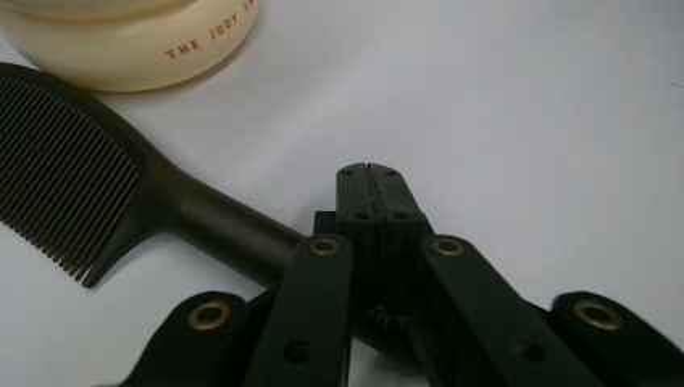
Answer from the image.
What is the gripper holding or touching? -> The handle of a dark comb.
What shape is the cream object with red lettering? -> It is round, with smooth curved sides.
Let me know the depth of the black comb at (97, 183). (Unit: cm) A rough figure will do. Answer in JSON. -> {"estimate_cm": 11}
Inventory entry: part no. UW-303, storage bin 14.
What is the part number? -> The part number is UW-303.
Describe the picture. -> A black gripper is positioned over the handle of a dark comb on a white surface, with part of a cream object with red lettering at the top left.
